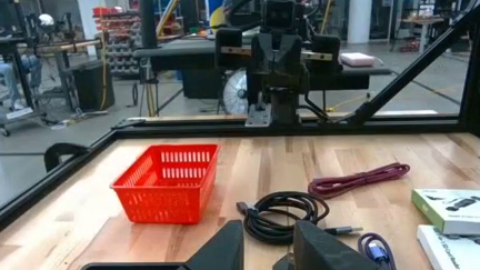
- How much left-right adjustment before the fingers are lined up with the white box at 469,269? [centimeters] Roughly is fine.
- Something like 17 centimeters right.
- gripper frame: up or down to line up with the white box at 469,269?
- It's down in the gripper's frame.
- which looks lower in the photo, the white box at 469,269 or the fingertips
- In the photo, the white box at 469,269 appears lower than the fingertips.
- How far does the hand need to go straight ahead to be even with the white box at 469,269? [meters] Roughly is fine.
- The white box at 469,269: 0.14 meters.
